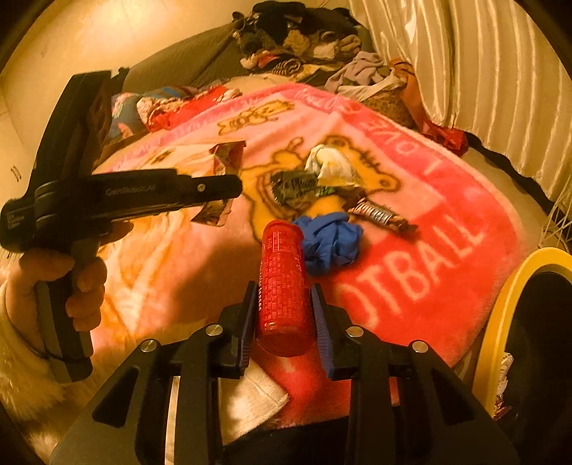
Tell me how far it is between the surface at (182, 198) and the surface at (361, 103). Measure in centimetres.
Roughly 137.0 cm in a straight line.

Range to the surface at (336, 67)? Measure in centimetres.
Roughly 124.7 cm from the viewpoint.

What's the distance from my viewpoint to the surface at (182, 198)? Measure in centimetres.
Around 11.9 cm.

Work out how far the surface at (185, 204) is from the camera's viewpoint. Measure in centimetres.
Maybe 12.8 cm.

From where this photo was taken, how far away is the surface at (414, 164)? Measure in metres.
0.252 m or so.

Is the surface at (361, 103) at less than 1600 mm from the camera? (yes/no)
yes

